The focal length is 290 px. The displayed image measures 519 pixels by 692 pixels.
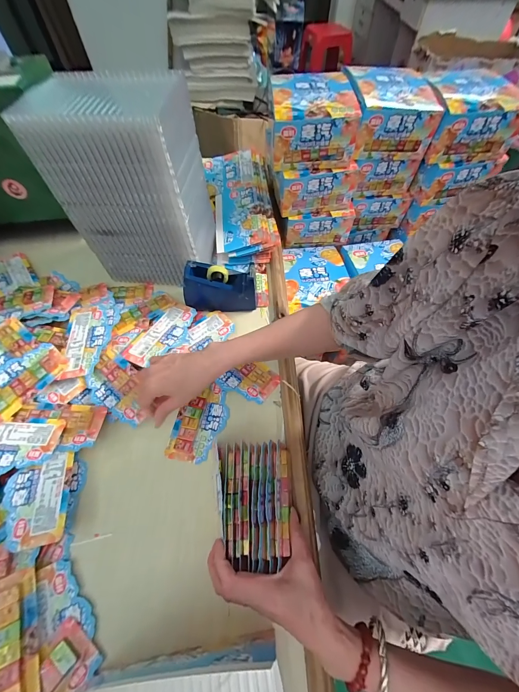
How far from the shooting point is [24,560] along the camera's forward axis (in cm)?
35.4

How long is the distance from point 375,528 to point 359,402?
0.542ft

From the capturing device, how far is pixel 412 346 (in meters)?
0.264

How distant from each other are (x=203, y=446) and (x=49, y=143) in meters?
0.459

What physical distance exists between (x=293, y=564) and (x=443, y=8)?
226.2cm

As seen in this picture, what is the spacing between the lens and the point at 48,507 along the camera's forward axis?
1.218ft

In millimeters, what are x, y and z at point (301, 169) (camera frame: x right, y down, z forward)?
(83, -346, 565)

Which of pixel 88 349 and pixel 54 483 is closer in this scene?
pixel 54 483

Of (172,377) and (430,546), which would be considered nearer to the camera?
(430,546)

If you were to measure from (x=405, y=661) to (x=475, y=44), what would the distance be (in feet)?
7.885

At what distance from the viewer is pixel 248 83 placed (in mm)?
1512

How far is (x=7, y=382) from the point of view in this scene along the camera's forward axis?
448 millimetres

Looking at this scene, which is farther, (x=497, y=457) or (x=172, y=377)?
(x=172, y=377)

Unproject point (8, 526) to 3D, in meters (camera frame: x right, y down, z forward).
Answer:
(-0.313, 0.224, 0.359)

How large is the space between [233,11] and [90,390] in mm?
1851

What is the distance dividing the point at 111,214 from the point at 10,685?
574 mm

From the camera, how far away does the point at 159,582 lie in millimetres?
359

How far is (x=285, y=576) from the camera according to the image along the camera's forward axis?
31.4 cm

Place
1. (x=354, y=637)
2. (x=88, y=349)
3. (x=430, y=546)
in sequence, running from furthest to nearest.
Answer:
1. (x=88, y=349)
2. (x=354, y=637)
3. (x=430, y=546)

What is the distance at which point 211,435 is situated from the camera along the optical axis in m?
0.448

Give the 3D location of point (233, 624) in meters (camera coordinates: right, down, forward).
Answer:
(-0.031, 0.326, 0.337)

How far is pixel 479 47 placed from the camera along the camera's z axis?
150.4 centimetres

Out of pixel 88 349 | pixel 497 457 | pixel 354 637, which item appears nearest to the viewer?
pixel 497 457
